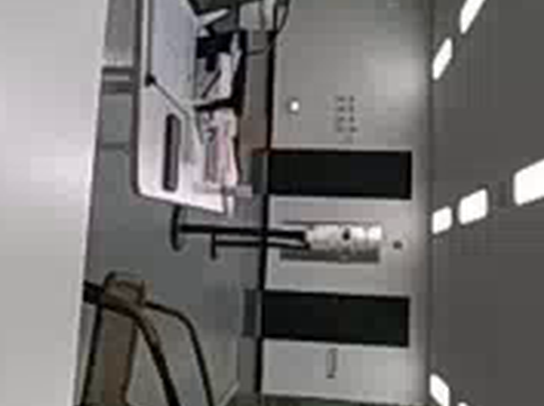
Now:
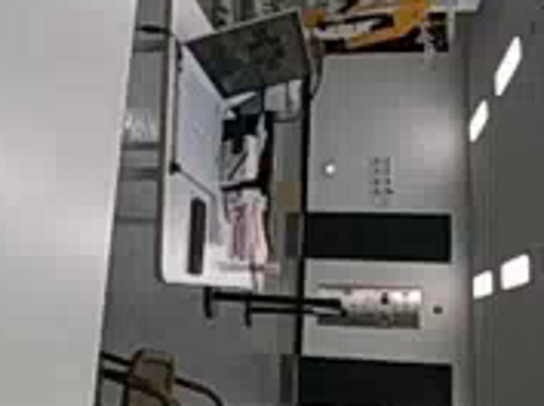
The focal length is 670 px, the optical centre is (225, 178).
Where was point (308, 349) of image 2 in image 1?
[272, 283]
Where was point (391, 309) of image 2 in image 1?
[353, 244]
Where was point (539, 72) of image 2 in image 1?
[502, 11]
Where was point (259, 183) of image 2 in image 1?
[233, 102]
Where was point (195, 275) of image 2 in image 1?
[169, 192]
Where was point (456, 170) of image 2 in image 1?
[419, 109]
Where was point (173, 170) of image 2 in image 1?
[149, 83]
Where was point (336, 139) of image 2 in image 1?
[300, 78]
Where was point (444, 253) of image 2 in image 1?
[404, 190]
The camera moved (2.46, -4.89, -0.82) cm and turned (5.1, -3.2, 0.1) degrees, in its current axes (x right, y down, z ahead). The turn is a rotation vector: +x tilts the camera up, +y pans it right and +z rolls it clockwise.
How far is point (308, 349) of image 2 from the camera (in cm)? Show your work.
Same point in image 1: (272, 283)
Lens distortion: small
With the camera's turn undone = (272, 283) rotated by (-5.1, 3.2, -0.1) degrees = (311, 346)
Parallax in x = 311 - 308 = 3 px, too small to triangulate
Depth ≈ 893.8 cm
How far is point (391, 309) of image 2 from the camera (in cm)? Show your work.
Same point in image 1: (353, 244)
Lens distortion: small
With the camera's turn undone = (353, 244) rotated by (-5.1, 3.2, -0.1) degrees = (394, 306)
Parallax in x = 394 - 391 = 3 px, too small to triangulate
Depth ≈ 874.2 cm
